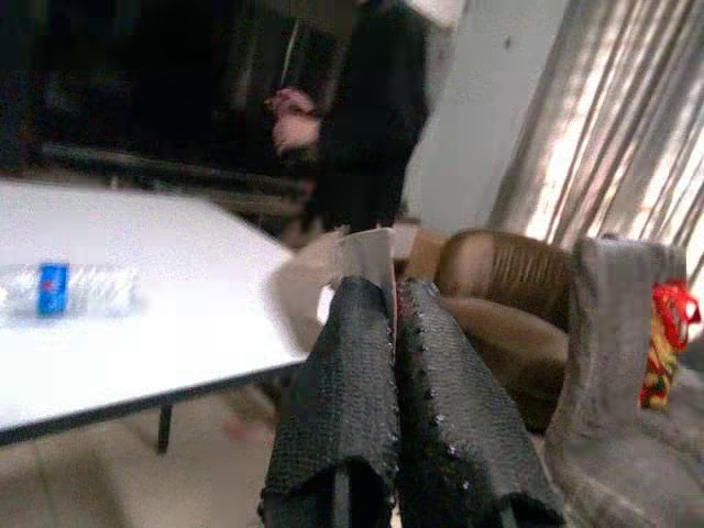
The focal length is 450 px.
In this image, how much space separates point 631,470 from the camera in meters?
0.949

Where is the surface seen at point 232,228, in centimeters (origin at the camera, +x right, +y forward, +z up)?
(-24.6, 90.1, 5.9)

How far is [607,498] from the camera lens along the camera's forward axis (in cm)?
86.5

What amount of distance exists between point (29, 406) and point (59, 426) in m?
0.027

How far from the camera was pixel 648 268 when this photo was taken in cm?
109.5

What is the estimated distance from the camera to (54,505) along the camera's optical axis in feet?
3.196

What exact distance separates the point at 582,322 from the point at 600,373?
0.423ft

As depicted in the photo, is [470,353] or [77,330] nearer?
[470,353]

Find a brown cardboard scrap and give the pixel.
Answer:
(352, 259)

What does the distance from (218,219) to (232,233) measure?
0.305 feet

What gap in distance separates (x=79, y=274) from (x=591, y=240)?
905mm

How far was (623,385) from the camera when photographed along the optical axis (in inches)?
41.52

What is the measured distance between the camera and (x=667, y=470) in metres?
0.974

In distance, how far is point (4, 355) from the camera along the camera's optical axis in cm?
37.3

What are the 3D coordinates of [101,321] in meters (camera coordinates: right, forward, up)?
(-0.257, 0.450, -0.066)

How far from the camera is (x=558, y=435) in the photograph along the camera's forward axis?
36.63 inches

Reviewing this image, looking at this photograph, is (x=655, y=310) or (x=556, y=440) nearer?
(x=556, y=440)

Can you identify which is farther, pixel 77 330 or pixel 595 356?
pixel 595 356
